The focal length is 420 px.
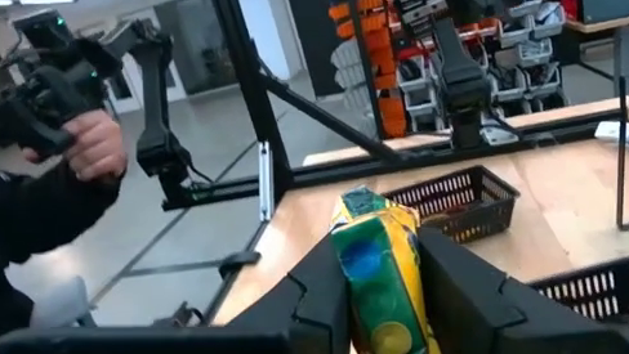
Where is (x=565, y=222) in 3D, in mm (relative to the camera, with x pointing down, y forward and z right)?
(56, 495, 310)

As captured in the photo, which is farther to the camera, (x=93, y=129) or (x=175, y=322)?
(x=93, y=129)

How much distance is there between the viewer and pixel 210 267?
2.287m

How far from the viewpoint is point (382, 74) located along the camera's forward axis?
258.4cm

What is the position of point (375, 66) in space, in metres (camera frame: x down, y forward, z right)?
(-0.696, 2.585, 0.388)

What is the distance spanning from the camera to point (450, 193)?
58.3cm

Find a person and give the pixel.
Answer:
(4,232)

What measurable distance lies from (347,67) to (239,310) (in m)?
2.368

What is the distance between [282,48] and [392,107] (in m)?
2.350

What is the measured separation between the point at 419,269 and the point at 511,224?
48.9 centimetres

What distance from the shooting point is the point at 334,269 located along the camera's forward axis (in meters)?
0.078

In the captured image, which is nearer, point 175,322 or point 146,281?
point 175,322

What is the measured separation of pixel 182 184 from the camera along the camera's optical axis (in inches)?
35.03

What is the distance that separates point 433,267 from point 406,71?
2.317 meters

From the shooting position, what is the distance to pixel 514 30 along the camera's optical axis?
1946 mm

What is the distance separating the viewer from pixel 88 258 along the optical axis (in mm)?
2816

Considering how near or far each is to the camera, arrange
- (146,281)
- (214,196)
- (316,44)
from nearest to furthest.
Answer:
(214,196) → (146,281) → (316,44)

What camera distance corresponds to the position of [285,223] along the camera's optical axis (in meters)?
0.703
